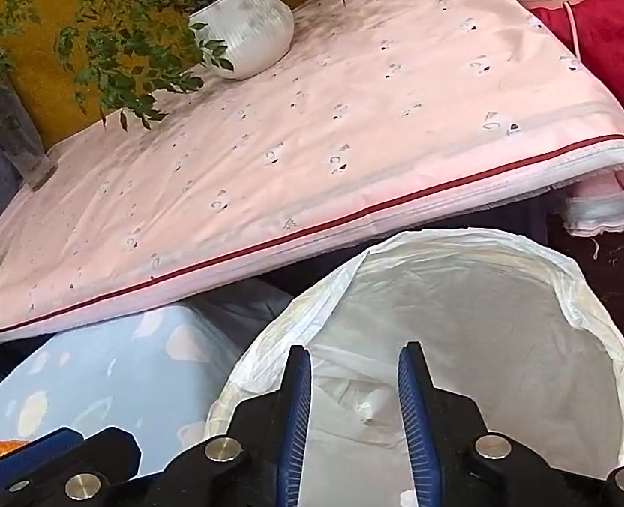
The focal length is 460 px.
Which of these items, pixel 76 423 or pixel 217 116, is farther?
pixel 217 116

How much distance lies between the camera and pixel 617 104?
10.74 inches

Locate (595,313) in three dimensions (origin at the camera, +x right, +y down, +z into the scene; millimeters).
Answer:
(138, 30, 196)

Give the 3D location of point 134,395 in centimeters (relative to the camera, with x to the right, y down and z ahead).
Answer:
(-15.1, 11.9, 36.0)

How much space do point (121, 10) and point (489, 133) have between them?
25.06 inches

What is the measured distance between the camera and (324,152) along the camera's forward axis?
40.1 cm

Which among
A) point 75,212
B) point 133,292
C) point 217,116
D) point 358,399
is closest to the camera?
point 358,399

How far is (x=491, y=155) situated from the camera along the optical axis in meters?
0.288

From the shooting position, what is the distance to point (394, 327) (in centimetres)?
33.2

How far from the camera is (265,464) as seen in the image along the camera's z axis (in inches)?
3.15

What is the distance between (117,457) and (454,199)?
0.254 metres

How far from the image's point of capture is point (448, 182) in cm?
30.0

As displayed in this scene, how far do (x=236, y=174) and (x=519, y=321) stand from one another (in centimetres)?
30.4

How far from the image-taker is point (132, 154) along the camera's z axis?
73.2 centimetres

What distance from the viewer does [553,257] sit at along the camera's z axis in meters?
0.220

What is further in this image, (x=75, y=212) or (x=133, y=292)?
(x=75, y=212)

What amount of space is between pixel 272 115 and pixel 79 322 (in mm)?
329

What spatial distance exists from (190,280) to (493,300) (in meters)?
0.252

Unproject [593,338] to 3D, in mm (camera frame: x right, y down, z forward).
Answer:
(136, 43, 195)

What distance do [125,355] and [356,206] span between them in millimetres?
257

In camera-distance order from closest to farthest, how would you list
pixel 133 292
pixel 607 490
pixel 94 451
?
pixel 607 490 → pixel 94 451 → pixel 133 292

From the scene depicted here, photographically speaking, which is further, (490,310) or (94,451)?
(490,310)

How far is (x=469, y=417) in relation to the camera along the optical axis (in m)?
0.088
